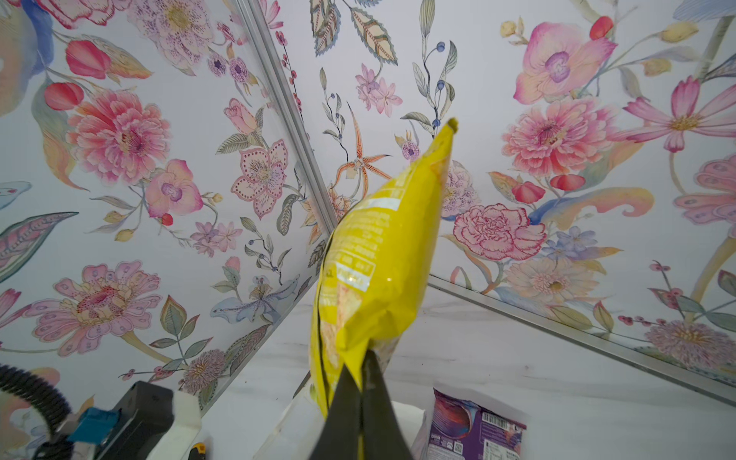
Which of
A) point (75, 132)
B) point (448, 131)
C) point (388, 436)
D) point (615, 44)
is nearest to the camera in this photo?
point (388, 436)

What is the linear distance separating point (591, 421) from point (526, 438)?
0.10 metres

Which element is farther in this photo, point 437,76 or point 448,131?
point 437,76

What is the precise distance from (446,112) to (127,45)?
0.50 metres

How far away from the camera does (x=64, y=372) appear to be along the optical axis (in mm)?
403

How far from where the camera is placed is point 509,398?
0.43 m

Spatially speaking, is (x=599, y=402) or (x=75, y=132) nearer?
(x=75, y=132)

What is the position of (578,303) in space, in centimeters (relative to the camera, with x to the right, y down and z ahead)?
(40.5, 14.7, 47.3)

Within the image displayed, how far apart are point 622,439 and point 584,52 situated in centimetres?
48.7

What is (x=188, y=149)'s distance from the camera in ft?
1.56

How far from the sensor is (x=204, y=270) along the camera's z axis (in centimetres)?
54.0

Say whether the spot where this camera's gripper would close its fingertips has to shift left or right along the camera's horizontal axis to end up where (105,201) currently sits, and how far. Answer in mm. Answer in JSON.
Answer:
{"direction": "left", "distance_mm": 393}

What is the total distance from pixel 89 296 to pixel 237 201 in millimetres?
273

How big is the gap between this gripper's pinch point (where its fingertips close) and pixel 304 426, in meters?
0.24

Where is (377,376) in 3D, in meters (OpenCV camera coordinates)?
(0.006, 0.045, 0.078)

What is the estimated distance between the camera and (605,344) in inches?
18.09

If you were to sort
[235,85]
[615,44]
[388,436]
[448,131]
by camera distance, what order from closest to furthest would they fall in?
[388,436] < [448,131] < [615,44] < [235,85]

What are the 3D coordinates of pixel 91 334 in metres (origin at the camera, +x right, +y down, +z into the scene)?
(-0.435, 0.180, 0.419)

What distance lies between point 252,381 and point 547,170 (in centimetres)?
67.5

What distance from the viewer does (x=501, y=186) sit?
1.429 ft

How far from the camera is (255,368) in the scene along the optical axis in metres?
0.58

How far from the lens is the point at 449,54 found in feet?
1.20

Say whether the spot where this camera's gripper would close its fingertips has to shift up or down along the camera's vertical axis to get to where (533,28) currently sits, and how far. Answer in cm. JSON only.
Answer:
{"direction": "up", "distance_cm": 25.8}

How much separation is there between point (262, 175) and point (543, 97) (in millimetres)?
538

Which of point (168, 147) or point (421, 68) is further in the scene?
point (168, 147)

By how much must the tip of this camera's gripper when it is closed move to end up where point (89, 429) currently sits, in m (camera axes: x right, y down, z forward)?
(-0.154, 0.064, 0.054)

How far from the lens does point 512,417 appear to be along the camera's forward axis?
40.9 centimetres
